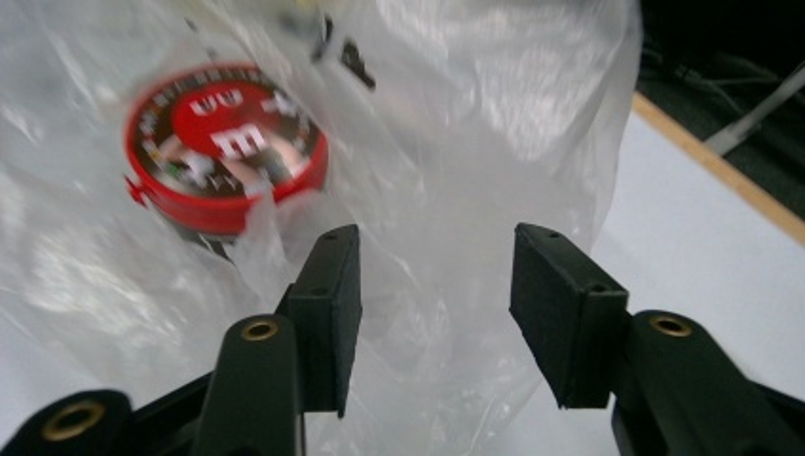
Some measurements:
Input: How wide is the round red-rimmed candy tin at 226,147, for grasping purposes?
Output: About 5.9 cm
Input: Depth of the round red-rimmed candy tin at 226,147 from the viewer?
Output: About 12.9 cm
